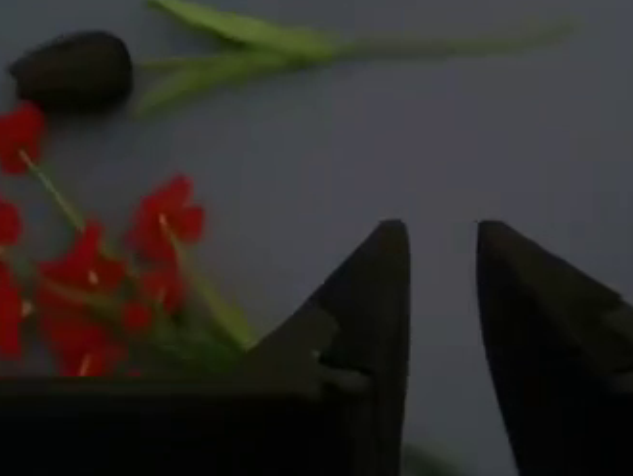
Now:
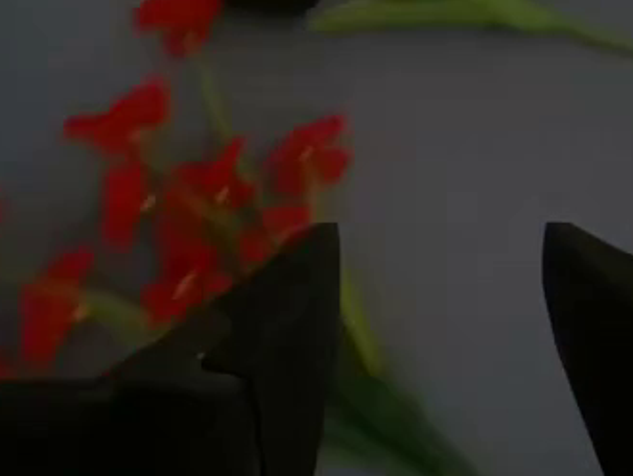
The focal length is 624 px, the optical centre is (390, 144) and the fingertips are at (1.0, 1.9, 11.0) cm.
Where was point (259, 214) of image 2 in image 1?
[134, 284]
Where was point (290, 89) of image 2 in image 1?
[131, 169]
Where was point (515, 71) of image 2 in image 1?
[325, 96]
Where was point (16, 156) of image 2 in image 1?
out of view
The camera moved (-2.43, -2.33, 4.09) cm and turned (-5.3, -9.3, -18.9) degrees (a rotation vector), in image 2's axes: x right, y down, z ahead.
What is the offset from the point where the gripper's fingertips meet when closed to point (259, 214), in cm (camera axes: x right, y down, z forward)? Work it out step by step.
Match in image 1: (134, 284)
Lens distortion: small
With the camera's turn undone = (134, 284) rotated by (5.3, 9.3, 18.9) degrees = (226, 151)
Parallax in y = 151 - 214 = -63 px
Pixels from centre = 151 - 144 = 7 px
Depth = (focal length × move down - pixels from centre × move ahead) / parallax = (624 × (-2.33) - 7 × 4.09) / (-63) = (-1453.92 - 28.63) / (-63) = -1482.55 / (-63) = 23.5 cm
Right of the camera = (x - centre x) × depth / focal length = (259 - 390) × 23.5 / 624 = -4.9 cm
Down from the camera = (y - centre y) × depth / focal length = (214 - 144) × 23.5 / 624 = 2.6 cm
Offset = (right, down, depth) - fingertips = (-4.9, 2.6, 23.5) - (1.0, 1.9, 11.0) = (-5.9, 0.7, 12.5) cm
Between the fingers? no
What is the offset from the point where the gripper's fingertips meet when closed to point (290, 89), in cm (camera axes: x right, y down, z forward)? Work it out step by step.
Match in image 1: (131, 169)
Lens distortion: small
With the camera's turn undone = (131, 169) rotated by (5.3, 9.3, 18.9) degrees = (255, 47)
Parallax in y = 47 - 89 = -42 px
Pixels from centre = 47 - 144 = -97 px
Depth = (focal length × move down - pixels from centre × move ahead) / parallax = (624 × (-2.33) - (-97) × 4.09) / (-42) = (-1453.92 - (-396.73)) / (-42) = -1057.19 / (-42) = 25.2 cm
Right of the camera = (x - centre x) × depth / focal length = (290 - 390) × 25.2 / 624 = -4.0 cm
Down from the camera = (y - centre y) × depth / focal length = (89 - 144) × 25.2 / 624 = -2.2 cm
Offset = (right, down, depth) - fingertips = (-4.0, -2.2, 25.2) - (1.0, 1.9, 11.0) = (-5.0, -4.1, 14.2) cm
Between the fingers? no
